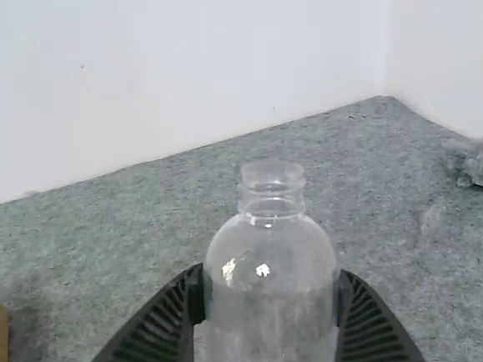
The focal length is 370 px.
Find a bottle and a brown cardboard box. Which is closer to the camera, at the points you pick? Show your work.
Bottle: at (271, 273), depth ~ 11.2 cm
Brown cardboard box: at (4, 331), depth ~ 26.4 cm
Depths: 11.2 < 26.4
Closer: bottle
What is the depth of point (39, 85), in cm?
36.6
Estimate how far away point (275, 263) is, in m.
0.113
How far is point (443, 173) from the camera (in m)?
0.404
